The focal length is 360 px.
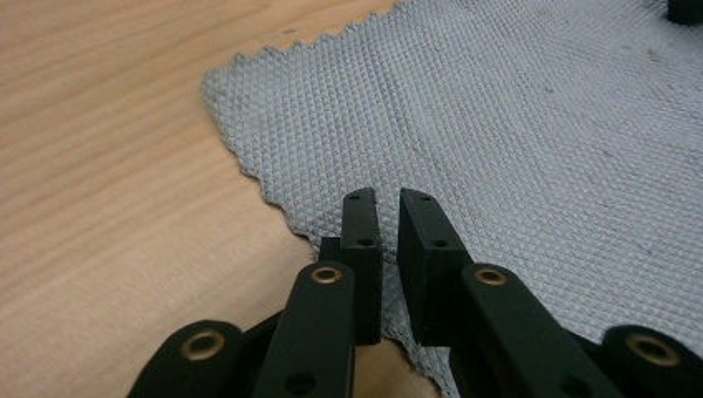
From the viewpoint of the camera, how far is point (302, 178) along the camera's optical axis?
120 millimetres

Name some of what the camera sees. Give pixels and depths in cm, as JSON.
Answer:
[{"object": "cloth", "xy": [498, 141], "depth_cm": 13.8}]

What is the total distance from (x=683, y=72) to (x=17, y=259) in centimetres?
27.1

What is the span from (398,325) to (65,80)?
0.15m

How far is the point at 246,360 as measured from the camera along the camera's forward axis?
59mm

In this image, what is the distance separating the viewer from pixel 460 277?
7.0 cm

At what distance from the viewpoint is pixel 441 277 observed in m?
0.07

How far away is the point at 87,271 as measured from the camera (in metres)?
0.10

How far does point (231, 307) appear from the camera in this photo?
0.334 ft

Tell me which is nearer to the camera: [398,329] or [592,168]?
[398,329]

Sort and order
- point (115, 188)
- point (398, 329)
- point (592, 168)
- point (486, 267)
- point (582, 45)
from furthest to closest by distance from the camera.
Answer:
1. point (582, 45)
2. point (592, 168)
3. point (115, 188)
4. point (398, 329)
5. point (486, 267)

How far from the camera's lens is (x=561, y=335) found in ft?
0.18

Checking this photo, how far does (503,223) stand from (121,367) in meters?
0.11

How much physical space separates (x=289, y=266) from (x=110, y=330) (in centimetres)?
5.0

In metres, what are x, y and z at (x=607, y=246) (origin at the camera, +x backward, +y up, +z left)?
(-0.107, -0.014, -0.076)

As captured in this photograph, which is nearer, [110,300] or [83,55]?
[110,300]

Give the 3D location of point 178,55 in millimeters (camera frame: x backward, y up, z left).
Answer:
(-146, 59, 71)

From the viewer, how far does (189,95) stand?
13.6 centimetres
